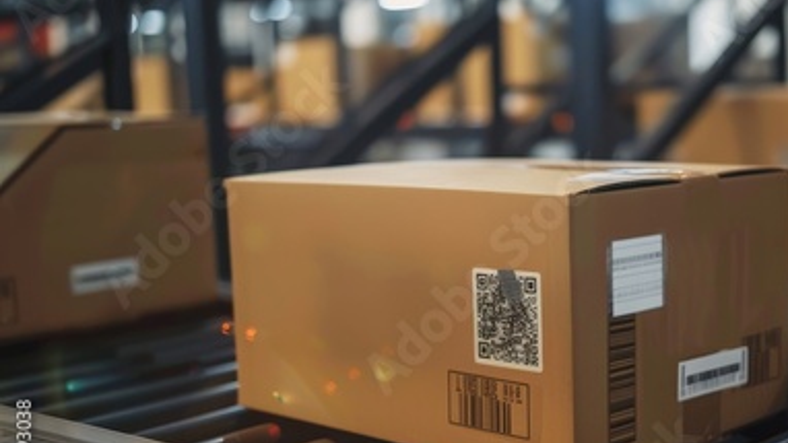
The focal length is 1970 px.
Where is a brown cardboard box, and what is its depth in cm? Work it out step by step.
Position in the image: (514, 305)
Endpoints: (234, 297), (786, 314)
Size in the image = √((786 - 234)² + (314 - 297)²) = 552 px
True size ≈ 46.5 cm
Distance = focal length · true size / size in the image = 1970 · 46.5 / 552 = 166.0 cm
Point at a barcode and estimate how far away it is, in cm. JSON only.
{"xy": [621, 380], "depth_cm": 159.9}
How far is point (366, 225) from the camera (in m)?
1.697
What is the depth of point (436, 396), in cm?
166.8
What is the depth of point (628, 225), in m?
1.578
